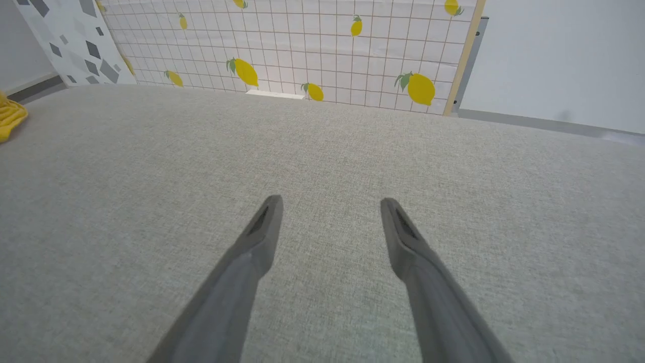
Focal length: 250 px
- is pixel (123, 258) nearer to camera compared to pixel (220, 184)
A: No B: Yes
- B
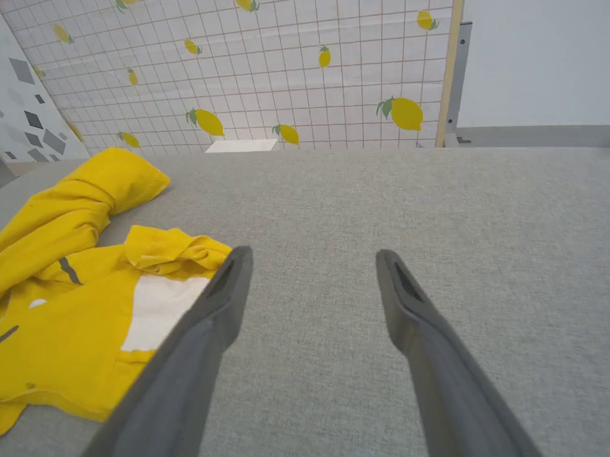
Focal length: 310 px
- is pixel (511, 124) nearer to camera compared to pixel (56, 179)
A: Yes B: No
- B
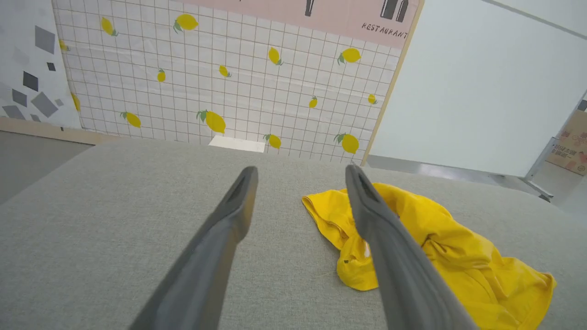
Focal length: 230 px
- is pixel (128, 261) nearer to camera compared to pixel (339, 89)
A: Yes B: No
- A
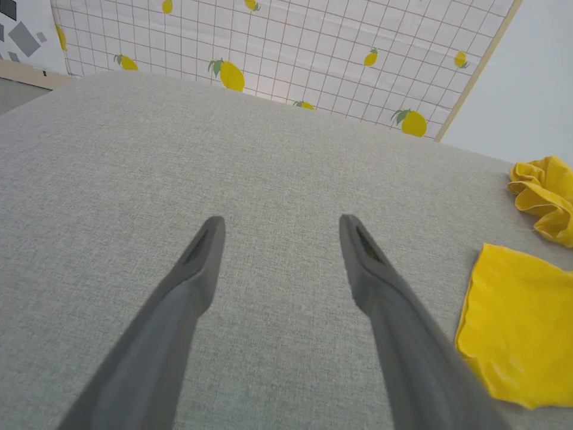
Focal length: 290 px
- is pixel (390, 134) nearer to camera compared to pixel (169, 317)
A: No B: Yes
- A
